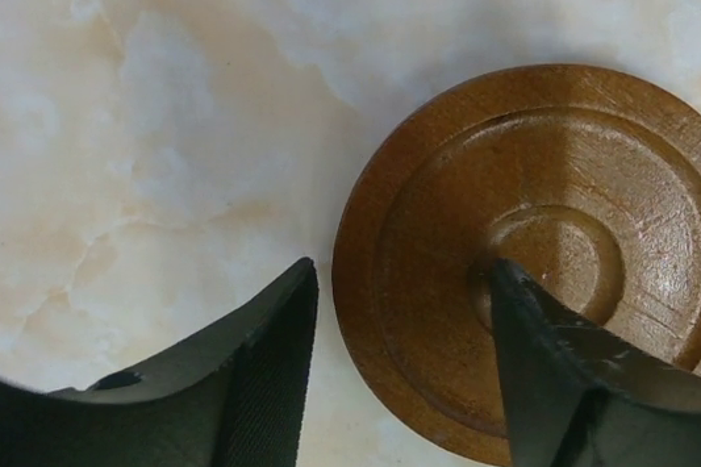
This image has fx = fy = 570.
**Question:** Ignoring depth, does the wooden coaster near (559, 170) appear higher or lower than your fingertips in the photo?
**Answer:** Higher.

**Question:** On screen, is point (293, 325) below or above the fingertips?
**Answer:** Below.

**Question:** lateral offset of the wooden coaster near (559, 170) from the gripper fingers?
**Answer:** Right 3.8 cm.

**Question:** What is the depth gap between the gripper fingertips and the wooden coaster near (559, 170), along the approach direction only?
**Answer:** 1.5 cm.

